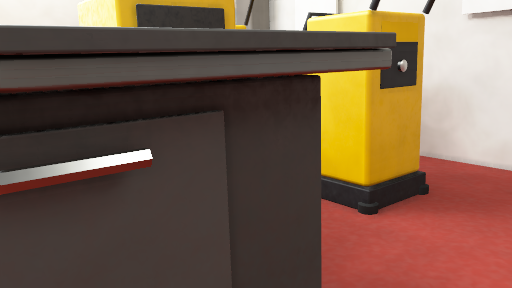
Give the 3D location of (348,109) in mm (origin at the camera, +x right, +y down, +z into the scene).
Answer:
(546, -204, 2563)

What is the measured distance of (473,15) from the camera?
11.163 ft

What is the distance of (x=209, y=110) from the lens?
91.8cm

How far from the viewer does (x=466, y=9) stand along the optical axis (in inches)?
133.05

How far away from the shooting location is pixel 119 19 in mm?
2021

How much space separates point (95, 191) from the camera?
77.0 cm

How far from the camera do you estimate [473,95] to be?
349.1 centimetres

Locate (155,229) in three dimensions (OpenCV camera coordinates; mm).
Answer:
(-197, 168, 853)

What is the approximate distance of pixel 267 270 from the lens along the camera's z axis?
3.557ft

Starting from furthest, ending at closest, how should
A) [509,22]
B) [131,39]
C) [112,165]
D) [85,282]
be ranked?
[509,22] > [85,282] > [112,165] > [131,39]

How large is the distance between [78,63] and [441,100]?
3.61m

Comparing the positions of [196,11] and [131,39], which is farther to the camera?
[196,11]

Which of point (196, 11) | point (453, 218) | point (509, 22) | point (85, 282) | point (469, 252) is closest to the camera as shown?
point (85, 282)

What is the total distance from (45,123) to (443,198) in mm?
2577

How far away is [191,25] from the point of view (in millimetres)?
2231

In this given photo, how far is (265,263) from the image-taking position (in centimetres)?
107.7

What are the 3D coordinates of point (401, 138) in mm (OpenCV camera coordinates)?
(900, -34, 2686)

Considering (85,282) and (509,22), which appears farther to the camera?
(509,22)

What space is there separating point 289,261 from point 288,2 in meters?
4.33

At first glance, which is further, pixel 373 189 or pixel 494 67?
pixel 494 67

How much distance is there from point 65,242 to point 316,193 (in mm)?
640

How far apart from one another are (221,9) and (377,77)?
3.109 ft

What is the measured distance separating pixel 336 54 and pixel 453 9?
308.6 cm
